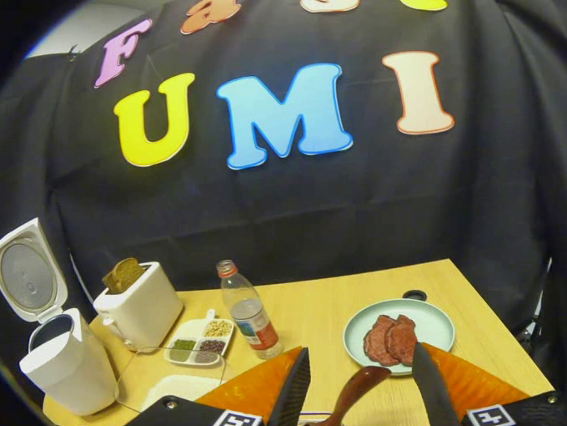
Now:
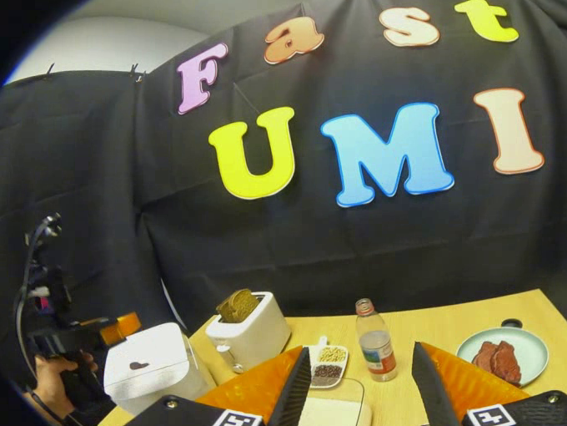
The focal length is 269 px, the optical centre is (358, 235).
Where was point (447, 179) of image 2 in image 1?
[345, 139]
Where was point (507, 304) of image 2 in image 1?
[410, 274]
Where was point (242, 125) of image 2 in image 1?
[145, 93]
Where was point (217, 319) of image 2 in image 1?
[105, 292]
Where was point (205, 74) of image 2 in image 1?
[125, 48]
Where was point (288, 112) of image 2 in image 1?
[189, 77]
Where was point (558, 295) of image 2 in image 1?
[471, 267]
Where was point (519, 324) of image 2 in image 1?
[422, 296]
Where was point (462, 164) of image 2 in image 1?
[362, 125]
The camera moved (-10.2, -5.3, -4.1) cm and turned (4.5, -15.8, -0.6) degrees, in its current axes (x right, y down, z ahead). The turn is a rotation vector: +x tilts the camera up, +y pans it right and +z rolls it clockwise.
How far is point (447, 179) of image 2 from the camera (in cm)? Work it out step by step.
In image 1: (345, 139)
Lens distortion: too large to triangulate
Estimated depth ≈ 72.6 cm
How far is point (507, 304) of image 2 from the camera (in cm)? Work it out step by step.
In image 1: (410, 274)
Lens distortion: too large to triangulate
Estimated depth ≈ 62.3 cm
